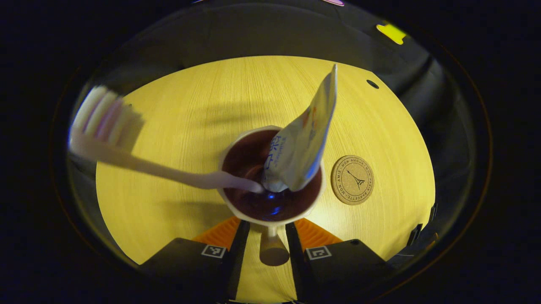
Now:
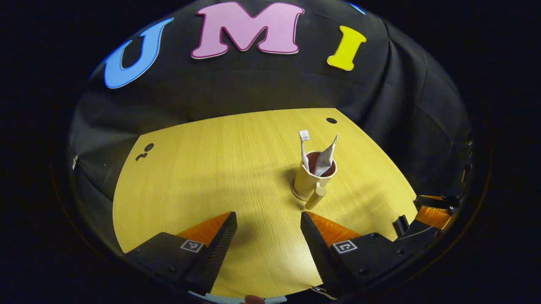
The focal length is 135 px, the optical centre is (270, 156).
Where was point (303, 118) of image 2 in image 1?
[339, 73]
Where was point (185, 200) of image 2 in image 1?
[161, 194]
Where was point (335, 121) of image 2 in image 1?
[377, 86]
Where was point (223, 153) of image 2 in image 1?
[219, 111]
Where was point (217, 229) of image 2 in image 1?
on the gripper
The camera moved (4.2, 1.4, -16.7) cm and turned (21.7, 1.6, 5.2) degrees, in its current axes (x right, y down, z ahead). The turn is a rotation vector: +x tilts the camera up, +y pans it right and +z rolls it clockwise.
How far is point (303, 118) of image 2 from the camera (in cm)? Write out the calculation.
Match in image 1: (339, 73)
Lens distortion: too large to triangulate
Estimated depth ≈ 58.3 cm
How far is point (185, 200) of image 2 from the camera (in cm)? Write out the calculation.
Match in image 1: (161, 194)
Lens distortion: too large to triangulate
Estimated depth ≈ 28.6 cm
